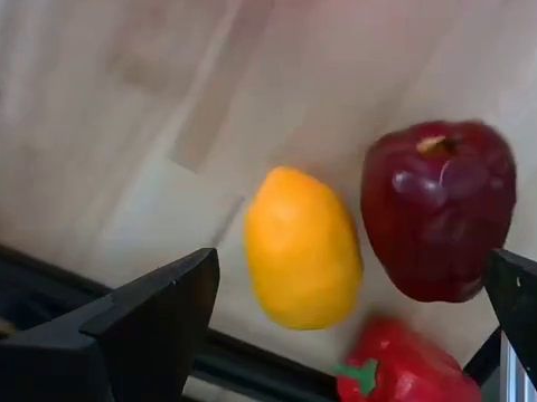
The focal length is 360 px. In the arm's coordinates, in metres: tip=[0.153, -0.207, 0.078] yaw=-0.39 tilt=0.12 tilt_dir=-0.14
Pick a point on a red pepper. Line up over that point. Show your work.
Red pepper: pixel (398, 369)
Where the gripper would land: (333, 214)
Error right in the image ≈ 0.033 m
Error up in the image ≈ -0.084 m
Image right, in the arm's axes = (cos(yaw), sin(yaw)) = (cos(-0.39), sin(-0.39)) = (0.925, -0.380)
Image up, in the arm's axes = (-sin(yaw), cos(yaw)) = (0.380, 0.925)
Move = error right * image right + error up * image up = 0.033 * (0.925, -0.380) + (-0.084) * (0.380, 0.925) = (-0.001, -0.090) m
New position = tip + move = (0.153, -0.207) + (-0.001, -0.090) = (0.152, -0.297) m
Length of the move = sqrt((-0.001)^2 + (-0.090)^2) = 0.090 m
Lined up to begin with (within 0.02 m)? 0.090 >= 0.02, so no
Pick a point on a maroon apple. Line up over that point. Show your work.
Maroon apple: pixel (437, 200)
Where the gripper would land: (333, 214)
Error right in the image ≈ 0.038 m
Error up in the image ≈ 0.011 m
Image right, in the arm's axes = (cos(yaw), sin(yaw)) = (cos(-0.39), sin(-0.39)) = (0.925, -0.380)
Image up, in the arm's axes = (-sin(yaw), cos(yaw)) = (0.380, 0.925)
Move = error right * image right + error up * image up = 0.038 * (0.925, -0.380) + 0.011 * (0.380, 0.925) = (0.039, -0.004) m
New position = tip + move = (0.153, -0.207) + (0.039, -0.004) = (0.192, -0.211) m
Length of the move = sqrt(0.039^2 + (-0.004)^2) = 0.039 m
Lined up to begin with (within 0.02 m)? 0.039 >= 0.02, so no
